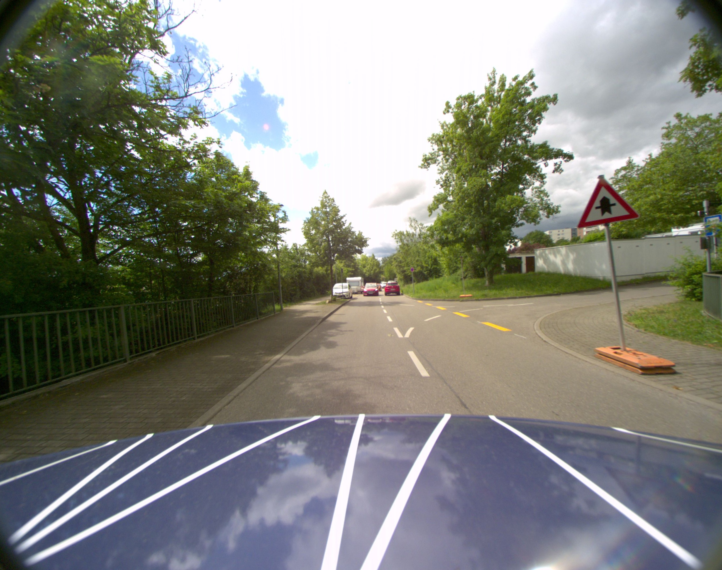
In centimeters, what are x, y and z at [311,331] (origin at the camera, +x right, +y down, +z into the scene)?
(-180, 153, 896)

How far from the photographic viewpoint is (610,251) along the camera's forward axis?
57.6 ft

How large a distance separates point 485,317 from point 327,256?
1168cm

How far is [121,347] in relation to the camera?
15.8 ft

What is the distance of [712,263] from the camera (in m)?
8.48

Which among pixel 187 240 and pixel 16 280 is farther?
pixel 187 240

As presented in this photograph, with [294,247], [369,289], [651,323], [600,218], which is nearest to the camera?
[600,218]

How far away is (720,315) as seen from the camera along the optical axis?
5.70m

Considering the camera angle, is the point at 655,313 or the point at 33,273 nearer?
the point at 33,273

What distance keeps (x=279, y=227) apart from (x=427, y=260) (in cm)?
3195

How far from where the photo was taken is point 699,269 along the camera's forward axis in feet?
28.5

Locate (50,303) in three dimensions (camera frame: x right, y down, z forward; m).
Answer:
(-6.18, 0.31, 5.03)

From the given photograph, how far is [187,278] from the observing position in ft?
27.0

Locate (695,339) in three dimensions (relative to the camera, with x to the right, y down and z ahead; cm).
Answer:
(642, 100, 489)

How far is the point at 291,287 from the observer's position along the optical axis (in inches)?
920

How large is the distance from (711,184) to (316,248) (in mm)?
32402

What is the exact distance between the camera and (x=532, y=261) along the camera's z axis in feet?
104

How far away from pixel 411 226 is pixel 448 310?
58912mm

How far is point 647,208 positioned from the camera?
23187mm

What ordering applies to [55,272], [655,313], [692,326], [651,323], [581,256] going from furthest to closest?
[581,256] > [655,313] > [651,323] > [692,326] > [55,272]

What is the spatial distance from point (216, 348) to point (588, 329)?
9.87 m

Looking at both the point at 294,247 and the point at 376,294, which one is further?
the point at 376,294

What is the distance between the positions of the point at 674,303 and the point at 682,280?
863 mm
